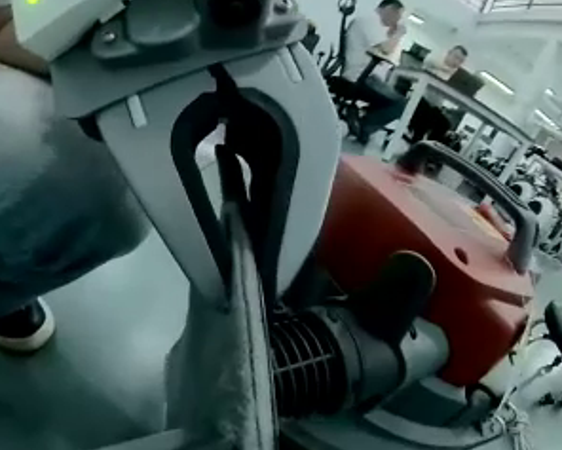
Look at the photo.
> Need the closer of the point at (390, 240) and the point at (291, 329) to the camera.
the point at (291, 329)
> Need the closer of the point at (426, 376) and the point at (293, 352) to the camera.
the point at (293, 352)
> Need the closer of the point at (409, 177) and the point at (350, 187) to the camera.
the point at (350, 187)
